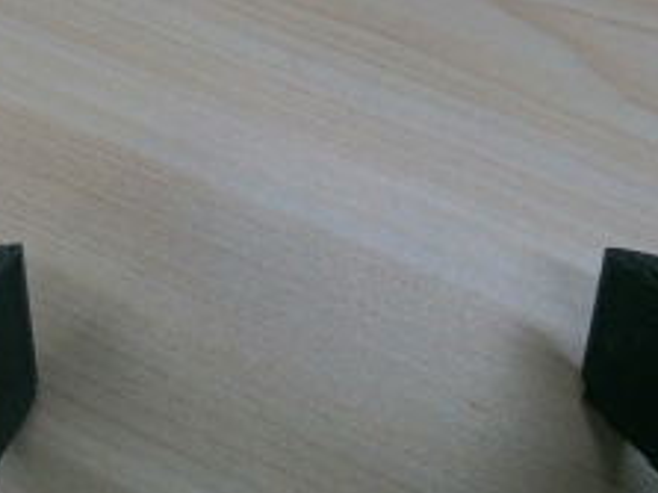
Estimate depth: the surface at (222, 75). Report lengths in m.
0.126 m.

Give me the direct distance from the surface at (532, 267) to the surface at (429, 196). Report lengths in m.
0.021 m.

Can you measure the surface at (600, 222) to the surface at (488, 329) in m?
0.030 m.

If you measured straight from the surface at (36, 205) to the surface at (222, 75) with a ruler, what would you get in m?
0.044 m.

